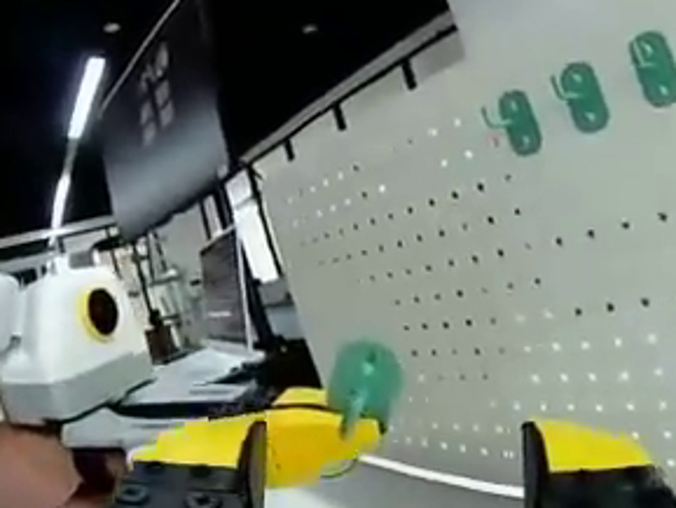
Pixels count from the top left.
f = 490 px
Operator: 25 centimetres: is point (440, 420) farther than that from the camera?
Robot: yes
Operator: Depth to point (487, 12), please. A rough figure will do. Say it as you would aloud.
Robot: two hundred sixty-nine centimetres
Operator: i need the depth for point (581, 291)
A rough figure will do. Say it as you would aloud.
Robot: thirty-one centimetres
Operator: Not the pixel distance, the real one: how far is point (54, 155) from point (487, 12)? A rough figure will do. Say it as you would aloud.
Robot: three hundred ninety-nine centimetres
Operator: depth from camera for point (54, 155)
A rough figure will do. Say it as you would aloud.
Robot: four hundred fifteen centimetres
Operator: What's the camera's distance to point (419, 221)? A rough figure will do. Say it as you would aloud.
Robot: forty-one centimetres
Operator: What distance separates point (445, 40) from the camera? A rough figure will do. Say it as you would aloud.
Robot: three hundred sixty-three centimetres
